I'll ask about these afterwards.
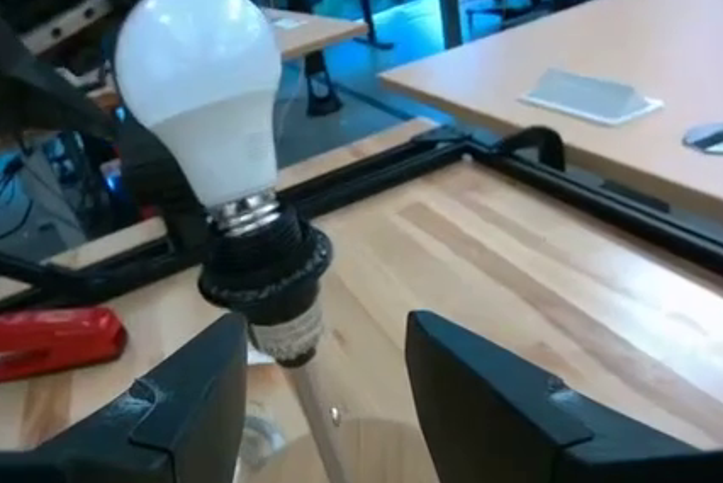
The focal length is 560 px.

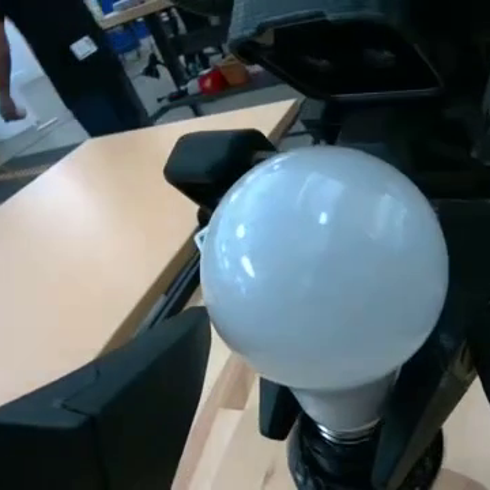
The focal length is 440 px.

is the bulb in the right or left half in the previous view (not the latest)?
left
